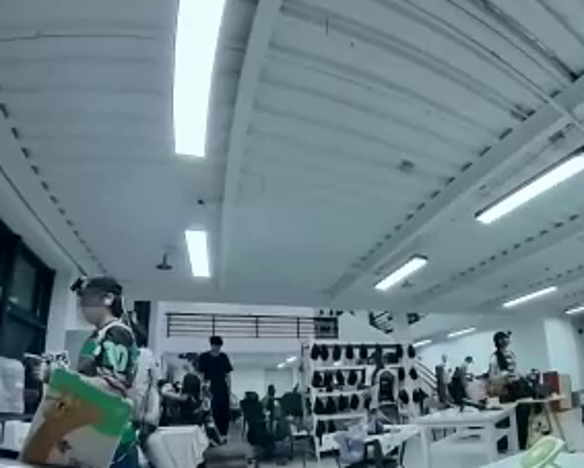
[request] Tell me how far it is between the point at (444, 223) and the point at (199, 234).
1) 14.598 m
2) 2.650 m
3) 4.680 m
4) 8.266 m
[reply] 2)
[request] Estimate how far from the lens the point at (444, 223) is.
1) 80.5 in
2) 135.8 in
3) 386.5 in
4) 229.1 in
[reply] 2)
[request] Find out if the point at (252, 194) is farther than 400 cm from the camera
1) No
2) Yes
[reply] 1)
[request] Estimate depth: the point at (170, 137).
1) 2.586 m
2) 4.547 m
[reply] 1)
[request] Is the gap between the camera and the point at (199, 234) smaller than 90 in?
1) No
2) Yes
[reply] 1)
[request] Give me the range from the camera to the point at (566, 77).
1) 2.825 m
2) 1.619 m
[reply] 2)
